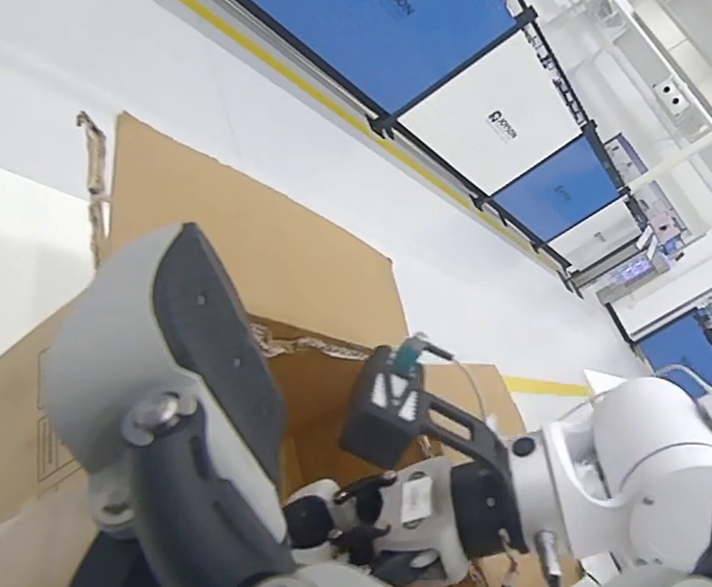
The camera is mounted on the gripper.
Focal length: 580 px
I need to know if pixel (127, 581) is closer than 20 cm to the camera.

Yes

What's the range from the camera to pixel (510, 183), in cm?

About 382.2 cm

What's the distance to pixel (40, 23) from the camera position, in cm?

About 155.1 cm

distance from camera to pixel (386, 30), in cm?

About 262.0 cm

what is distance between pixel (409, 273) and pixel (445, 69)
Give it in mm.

About 1139 mm

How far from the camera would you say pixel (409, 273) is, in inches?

About 101.0 in

